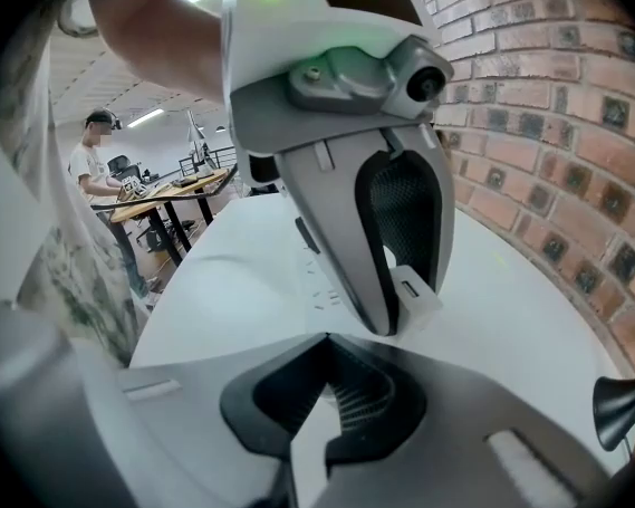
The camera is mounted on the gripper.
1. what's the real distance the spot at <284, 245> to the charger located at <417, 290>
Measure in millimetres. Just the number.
199
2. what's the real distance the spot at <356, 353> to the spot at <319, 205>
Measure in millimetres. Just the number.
67
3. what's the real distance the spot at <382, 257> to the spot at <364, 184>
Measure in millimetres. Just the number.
41
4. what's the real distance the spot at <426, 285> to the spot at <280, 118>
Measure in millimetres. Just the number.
125
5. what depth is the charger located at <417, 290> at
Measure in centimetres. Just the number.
9.7
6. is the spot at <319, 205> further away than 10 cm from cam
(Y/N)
N.
